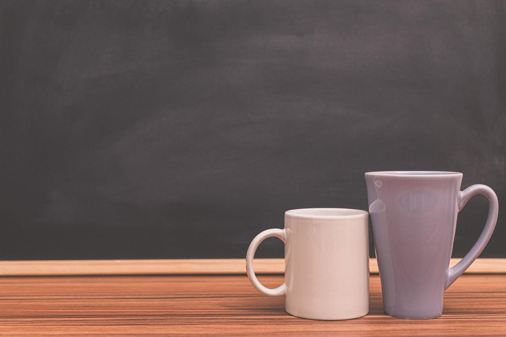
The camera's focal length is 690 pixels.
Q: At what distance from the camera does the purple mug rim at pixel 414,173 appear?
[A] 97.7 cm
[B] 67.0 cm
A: B
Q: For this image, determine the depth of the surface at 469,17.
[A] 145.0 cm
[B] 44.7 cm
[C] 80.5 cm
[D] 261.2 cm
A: C
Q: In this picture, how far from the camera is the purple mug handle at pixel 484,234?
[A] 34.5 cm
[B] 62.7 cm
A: B
